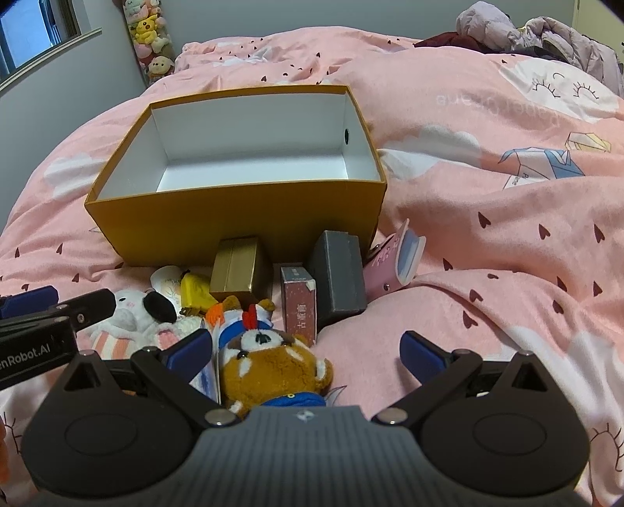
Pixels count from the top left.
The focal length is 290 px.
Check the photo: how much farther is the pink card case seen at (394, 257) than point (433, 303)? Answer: The camera's distance to the pink card case seen at (394, 257) is greater than its distance to point (433, 303) by 5 centimetres.
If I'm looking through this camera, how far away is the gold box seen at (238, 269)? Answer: Along the camera's viewing axis, the gold box seen at (238, 269) is 27 centimetres out.
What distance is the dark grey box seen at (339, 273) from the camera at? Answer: Along the camera's viewing axis, the dark grey box seen at (339, 273) is 25 centimetres out.
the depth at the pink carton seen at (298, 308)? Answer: The pink carton seen at (298, 308) lies at roughly 23 centimetres from the camera.
